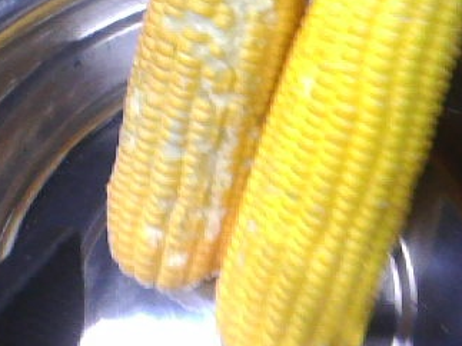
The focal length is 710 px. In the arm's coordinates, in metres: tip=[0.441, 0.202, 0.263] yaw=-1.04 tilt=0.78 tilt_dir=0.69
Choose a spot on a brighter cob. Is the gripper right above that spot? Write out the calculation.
Brighter cob: at (361, 92)
Going straight down, the gripper lands at: (349, 337)
Offset right in the picture ≈ 0.008 m
Offset up in the picture ≈ 0.058 m
Picture right, in the arm's axes = (cos(yaw), sin(yaw)) = (cos(-1.04), sin(-1.04)) = (0.506, -0.862)
Picture up, in the arm's axes = (-sin(yaw), cos(yaw)) = (0.862, 0.506)
Move = offset right · picture right + offset up · picture up = 0.008 · (0.506, -0.862) + 0.058 · (0.862, 0.506) = (0.054, 0.022) m
Target = tip + move = (0.441, 0.202) + (0.054, 0.022) = (0.495, 0.224) m
Distance to move = √(0.054² + 0.022²) = 0.058 m
Lined up (within 0.02 m)? 0.058 ≥ 0.02, so no
